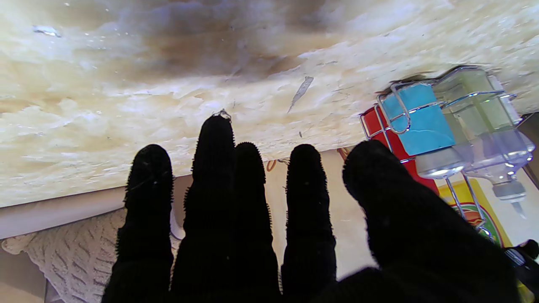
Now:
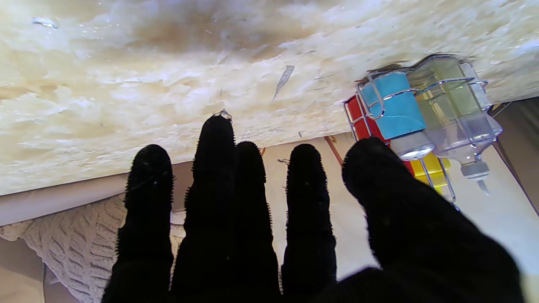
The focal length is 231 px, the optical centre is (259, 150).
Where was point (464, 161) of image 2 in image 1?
[497, 181]
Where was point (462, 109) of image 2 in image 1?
[494, 124]
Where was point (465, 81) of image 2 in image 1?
[494, 94]
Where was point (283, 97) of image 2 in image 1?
[299, 109]
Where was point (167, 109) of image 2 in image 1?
[177, 122]
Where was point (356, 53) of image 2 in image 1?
[380, 63]
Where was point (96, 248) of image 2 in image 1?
[100, 264]
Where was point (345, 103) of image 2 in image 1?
[361, 116]
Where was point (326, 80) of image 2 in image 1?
[346, 91]
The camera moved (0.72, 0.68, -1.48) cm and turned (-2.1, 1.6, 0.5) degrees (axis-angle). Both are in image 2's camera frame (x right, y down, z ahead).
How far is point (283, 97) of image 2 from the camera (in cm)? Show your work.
In image 1: (299, 109)
Lens distortion: small
Corrected for the turn = (299, 109) rotated by (2.1, -1.6, -0.5) degrees = (292, 100)
Disparity in x = 292 - 283 = 9 px, too small to triangulate
Depth by eye ~ 25.6 cm
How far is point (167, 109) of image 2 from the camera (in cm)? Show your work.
In image 1: (177, 122)
Lens distortion: small
Corrected for the turn = (177, 122) rotated by (2.1, -1.6, -0.5) degrees = (169, 114)
Disparity in y = 114 - 109 = 5 px, too small to triangulate
Depth by eye ~ 22.2 cm
